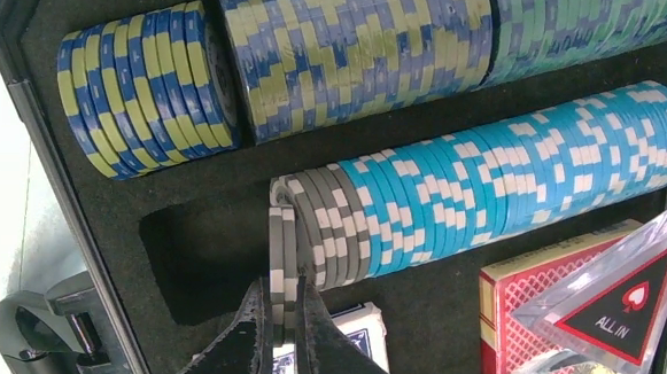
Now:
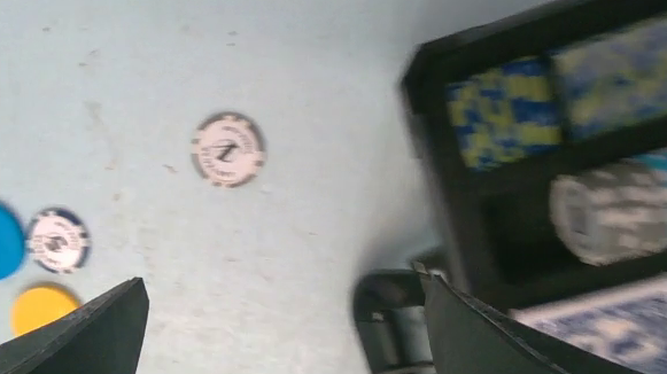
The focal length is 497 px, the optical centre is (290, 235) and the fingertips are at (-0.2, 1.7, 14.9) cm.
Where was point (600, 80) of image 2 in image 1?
[280, 60]
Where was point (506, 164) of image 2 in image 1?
[160, 173]
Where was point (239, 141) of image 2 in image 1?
out of view
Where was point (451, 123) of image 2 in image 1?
[64, 108]
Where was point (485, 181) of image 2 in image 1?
[137, 194]
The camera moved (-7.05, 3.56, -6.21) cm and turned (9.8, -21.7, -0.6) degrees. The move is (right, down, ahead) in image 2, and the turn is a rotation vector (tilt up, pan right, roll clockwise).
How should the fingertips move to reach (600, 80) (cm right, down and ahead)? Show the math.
In image 1: (280, 60)
Lens distortion: small
Corrected for the turn = (280, 60) rotated by (-9.8, 21.7, 0.6) degrees = (474, 145)
Shift in x = 474 − 600 = -126 px
Pixels from centre = 474 − 290 = 184 px
Depth = (focal length × move right − pixels from centre × move ahead) ÷ shift = (497 × (-7.05) − 184 × (-6.21)) ÷ (-126) = (-3503.85 − (-1142.64)) ÷ (-126) = -2361.21 ÷ (-126) = 18.7 cm
Right of the camera ≈ 11.9 cm
Down from the camera ≈ -5.9 cm
From the fingertips = (right, down, depth) − fingertips = (11.9, -5.9, 18.7) − (-0.2, 1.7, 14.9) = (12.1, -7.6, 3.8) cm
Between the fingers? no
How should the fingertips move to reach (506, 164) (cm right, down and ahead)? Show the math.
In image 1: (160, 173)
Lens distortion: small
Corrected for the turn = (160, 173) rotated by (-9.8, 21.7, 0.6) degrees = (352, 259)
Shift in x = 352 − 506 = -154 px
Pixels from centre = 352 − 290 = 62 px
Depth = (focal length × move right − pixels from centre × move ahead) ÷ shift = (497 × (-7.05) − 62 × (-6.21)) ÷ (-154) = (-3503.85 − (-385.02)) ÷ (-154) = -3118.83 ÷ (-154) = 20.3 cm
Right of the camera = (x − centre x) × depth ÷ focal length = (506 − 290) × 20.3 ÷ 497 = 8.8 cm
Down from the camera = (y − centre y) × depth ÷ focal length = (164 − 235) × 20.3 ÷ 497 = -2.9 cm
From the fingertips = (right, down, depth) − fingertips = (8.8, -2.9, 20.3) − (-0.2, 1.7, 14.9) = (9.0, -4.6, 5.4) cm
Between the fingers? no
